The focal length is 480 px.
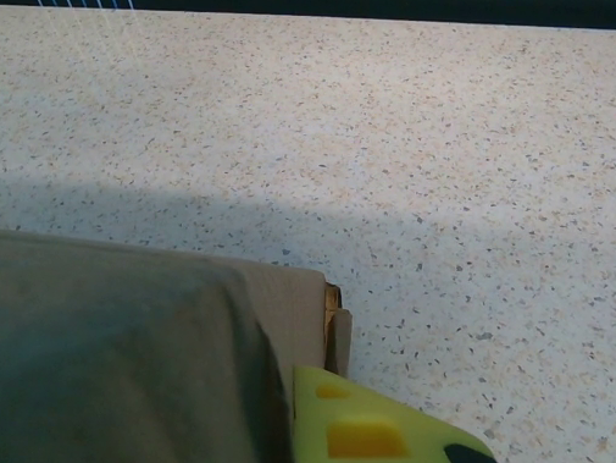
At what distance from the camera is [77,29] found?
1.423 ft

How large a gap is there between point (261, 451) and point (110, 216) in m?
0.255

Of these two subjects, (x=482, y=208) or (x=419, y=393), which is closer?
(x=419, y=393)

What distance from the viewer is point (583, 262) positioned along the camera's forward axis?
9.96 inches

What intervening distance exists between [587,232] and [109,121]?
1.054 ft

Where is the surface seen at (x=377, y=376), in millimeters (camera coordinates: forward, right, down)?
(221, 31, 66)

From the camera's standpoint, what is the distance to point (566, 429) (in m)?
0.204

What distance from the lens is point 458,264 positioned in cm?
25.6

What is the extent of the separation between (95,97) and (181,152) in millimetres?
107

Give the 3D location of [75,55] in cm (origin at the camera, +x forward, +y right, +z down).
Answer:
(40.7, -20.7, -15.6)

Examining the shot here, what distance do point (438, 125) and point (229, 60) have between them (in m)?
0.178

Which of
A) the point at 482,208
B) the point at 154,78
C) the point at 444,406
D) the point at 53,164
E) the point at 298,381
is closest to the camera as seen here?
the point at 298,381

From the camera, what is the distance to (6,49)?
1.377 feet

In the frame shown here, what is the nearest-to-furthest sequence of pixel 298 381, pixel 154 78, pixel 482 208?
pixel 298 381 < pixel 482 208 < pixel 154 78

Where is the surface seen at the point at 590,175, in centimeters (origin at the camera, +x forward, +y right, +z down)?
(28.9, 16.8, -3.3)

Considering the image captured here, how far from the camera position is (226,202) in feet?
0.953

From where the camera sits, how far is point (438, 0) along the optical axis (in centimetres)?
41.0

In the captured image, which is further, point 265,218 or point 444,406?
point 265,218

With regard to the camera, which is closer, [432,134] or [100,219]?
[100,219]

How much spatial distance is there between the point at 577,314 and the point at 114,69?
14.74 inches

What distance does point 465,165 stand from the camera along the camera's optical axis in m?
0.299

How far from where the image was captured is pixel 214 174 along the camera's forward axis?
1.004 ft

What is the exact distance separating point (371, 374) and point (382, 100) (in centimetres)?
20.1
